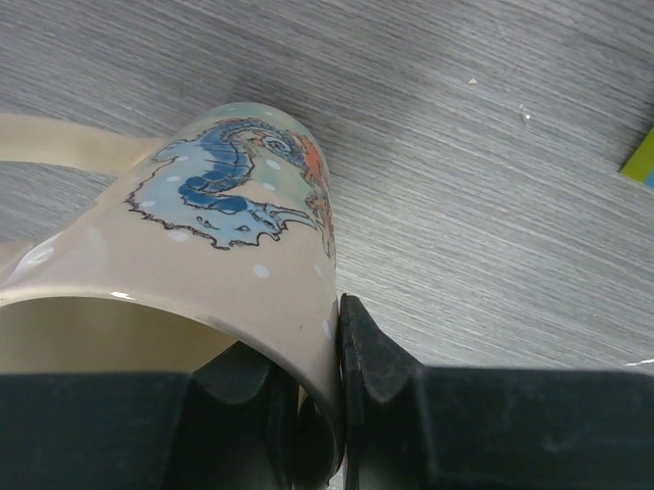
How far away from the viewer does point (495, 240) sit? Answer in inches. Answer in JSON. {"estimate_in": 9.7}
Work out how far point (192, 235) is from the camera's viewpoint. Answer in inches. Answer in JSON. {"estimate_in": 3.7}
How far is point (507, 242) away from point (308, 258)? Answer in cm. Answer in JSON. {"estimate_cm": 17.2}
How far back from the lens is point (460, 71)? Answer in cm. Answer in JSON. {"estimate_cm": 21.2}
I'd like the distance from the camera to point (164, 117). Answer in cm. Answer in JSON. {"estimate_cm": 23.2}
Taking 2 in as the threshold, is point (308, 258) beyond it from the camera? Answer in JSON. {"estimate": true}
